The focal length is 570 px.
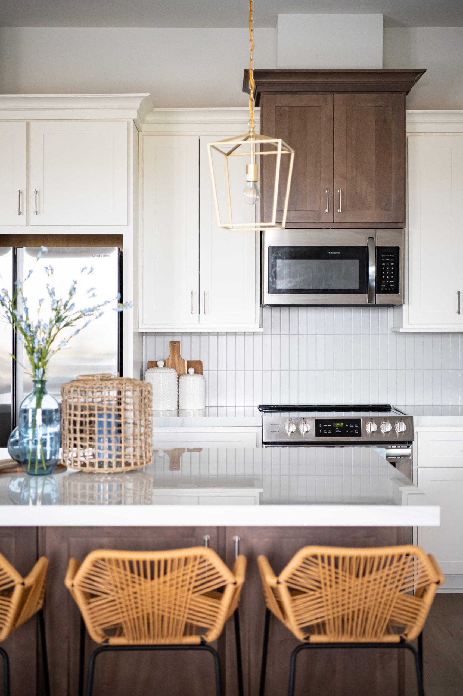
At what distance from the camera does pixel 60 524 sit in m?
1.41

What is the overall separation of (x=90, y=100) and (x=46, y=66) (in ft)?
2.53

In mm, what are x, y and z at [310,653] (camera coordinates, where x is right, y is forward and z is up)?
(236, 1718, -920)

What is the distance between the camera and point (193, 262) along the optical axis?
326cm

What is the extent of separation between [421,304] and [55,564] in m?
2.42

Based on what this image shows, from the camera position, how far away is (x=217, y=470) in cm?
180

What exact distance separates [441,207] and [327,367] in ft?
3.77

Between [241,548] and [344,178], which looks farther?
[344,178]

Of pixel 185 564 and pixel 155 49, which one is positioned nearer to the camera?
pixel 185 564

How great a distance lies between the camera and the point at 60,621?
166 centimetres

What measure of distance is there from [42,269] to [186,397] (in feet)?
3.53

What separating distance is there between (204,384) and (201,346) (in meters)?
0.26

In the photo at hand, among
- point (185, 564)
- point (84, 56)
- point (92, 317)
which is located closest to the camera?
point (185, 564)

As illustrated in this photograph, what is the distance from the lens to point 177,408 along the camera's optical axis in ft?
11.2

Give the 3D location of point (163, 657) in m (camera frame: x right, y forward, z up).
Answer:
(-0.20, 1.70, -0.92)

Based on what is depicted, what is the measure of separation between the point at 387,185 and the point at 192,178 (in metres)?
1.09

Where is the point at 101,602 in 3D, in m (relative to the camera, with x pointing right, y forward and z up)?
(-0.32, 1.41, -0.63)

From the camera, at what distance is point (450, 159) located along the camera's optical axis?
3.23 meters

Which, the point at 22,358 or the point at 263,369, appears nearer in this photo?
the point at 22,358

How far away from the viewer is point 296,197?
3139mm

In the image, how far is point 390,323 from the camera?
357 cm

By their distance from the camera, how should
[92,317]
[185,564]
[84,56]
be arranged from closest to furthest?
[185,564]
[92,317]
[84,56]

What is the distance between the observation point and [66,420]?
5.51 feet
